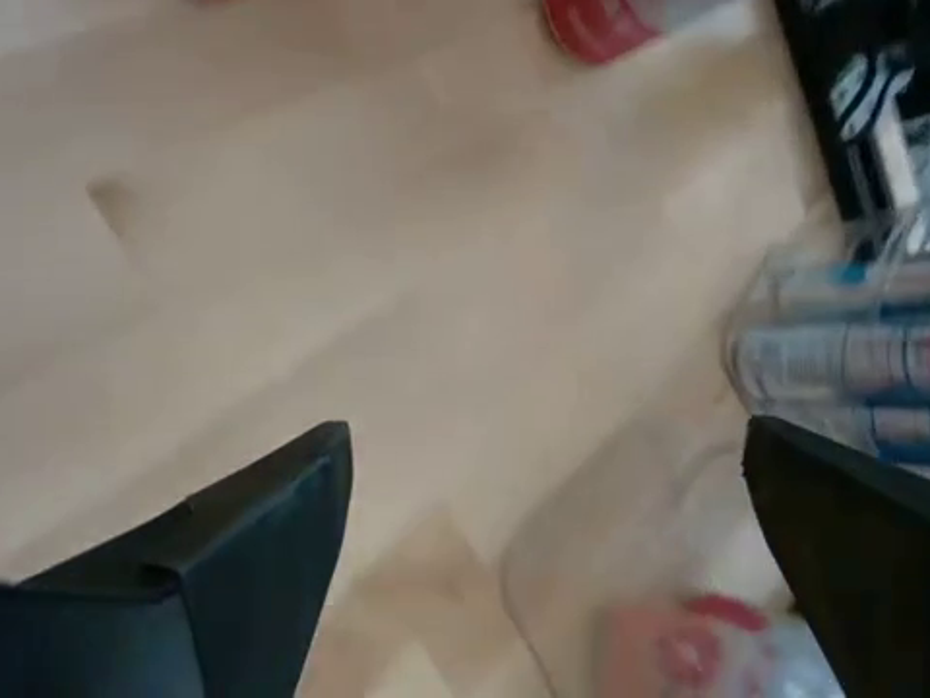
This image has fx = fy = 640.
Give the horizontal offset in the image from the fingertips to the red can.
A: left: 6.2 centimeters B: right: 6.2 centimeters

B

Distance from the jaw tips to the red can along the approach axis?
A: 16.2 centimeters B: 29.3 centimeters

B

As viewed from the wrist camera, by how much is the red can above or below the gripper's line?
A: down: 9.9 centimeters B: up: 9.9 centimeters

B

